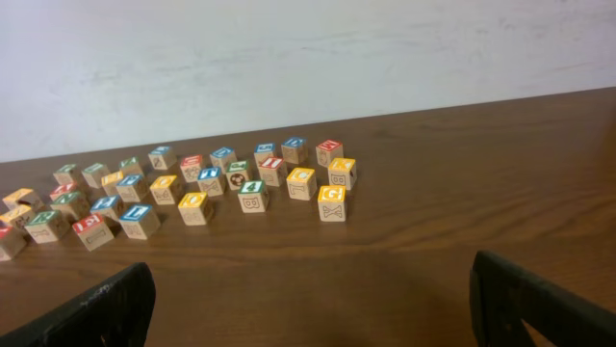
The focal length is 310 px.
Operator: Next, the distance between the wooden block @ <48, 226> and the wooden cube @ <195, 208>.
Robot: Straight line: 19.9 centimeters.
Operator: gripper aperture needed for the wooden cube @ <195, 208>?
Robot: Probably around 3.9 centimeters.
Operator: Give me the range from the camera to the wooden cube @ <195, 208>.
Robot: I'd say 38.1 centimeters.
